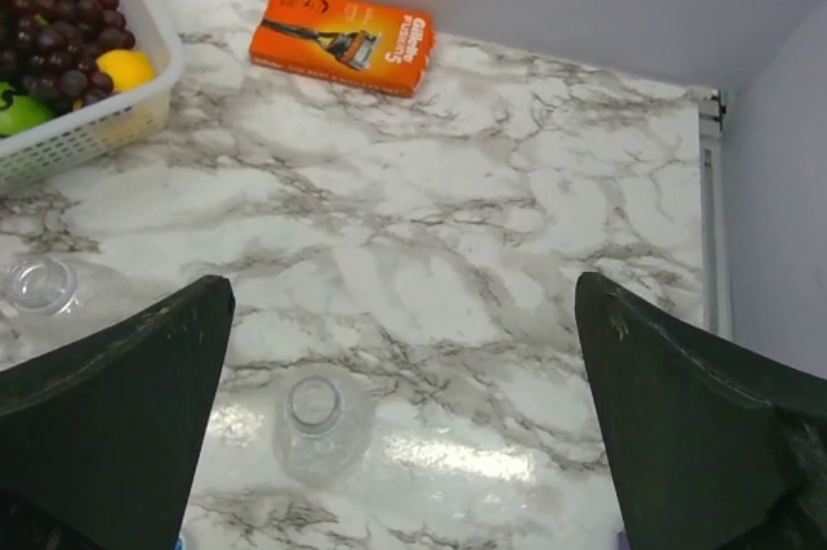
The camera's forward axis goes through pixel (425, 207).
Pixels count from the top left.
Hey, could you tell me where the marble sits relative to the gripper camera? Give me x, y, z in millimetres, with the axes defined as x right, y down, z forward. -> (-22, 32, 569)
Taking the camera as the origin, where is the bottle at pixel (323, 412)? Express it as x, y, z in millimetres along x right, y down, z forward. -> (-84, 169, 495)
